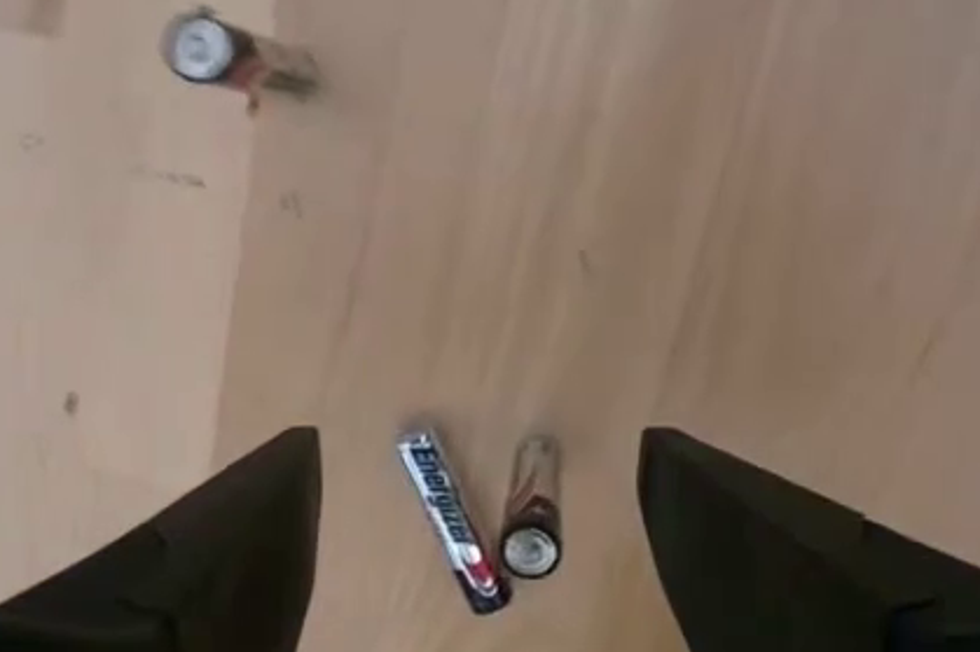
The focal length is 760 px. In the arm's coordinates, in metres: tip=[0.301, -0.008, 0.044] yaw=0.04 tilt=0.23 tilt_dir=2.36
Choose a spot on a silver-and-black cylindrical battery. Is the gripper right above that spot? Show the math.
Silver-and-black cylindrical battery: at (529, 522)
Spot straight below the gripper: (511, 383)
Gap right in the picture ≈ 0.006 m
Gap up in the picture ≈ -0.012 m
Picture right, in the arm's axes = (cos(yaw), sin(yaw)) = (cos(0.04), sin(0.04)) = (0.999, 0.040)
Picture up, in the arm's axes = (-sin(yaw), cos(yaw)) = (-0.040, 0.999)
Move = gap right * picture right + gap up * picture up = 0.006 * (0.999, 0.040) + (-0.012) * (-0.040, 0.999) = (0.006, -0.012) m
Goal = tip + move = (0.301, -0.008) + (0.006, -0.012) = (0.307, -0.020) m
Length of the move = sqrt(0.006^2 + (-0.012)^2) = 0.013 m
Lined up (within 0.02 m)? 0.013 < 0.02, so yes
